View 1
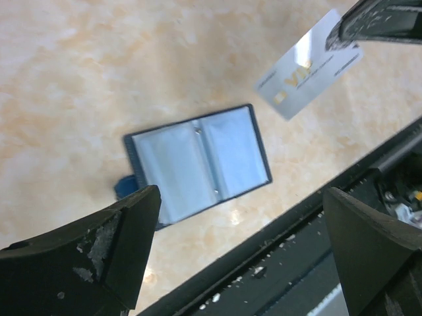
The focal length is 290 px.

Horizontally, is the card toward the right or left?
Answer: Right.
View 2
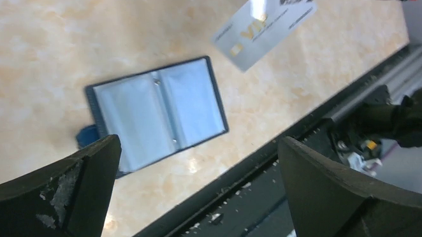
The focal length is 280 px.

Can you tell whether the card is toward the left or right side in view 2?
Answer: Right.
